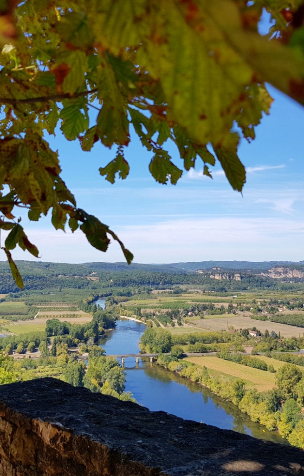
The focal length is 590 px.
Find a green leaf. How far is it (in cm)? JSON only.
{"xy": [112, 110], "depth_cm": 105.1}
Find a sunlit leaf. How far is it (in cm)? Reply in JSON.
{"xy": [14, 270], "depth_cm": 108.2}
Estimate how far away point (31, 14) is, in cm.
107.6
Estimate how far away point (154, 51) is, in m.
1.034
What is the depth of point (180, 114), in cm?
103.4
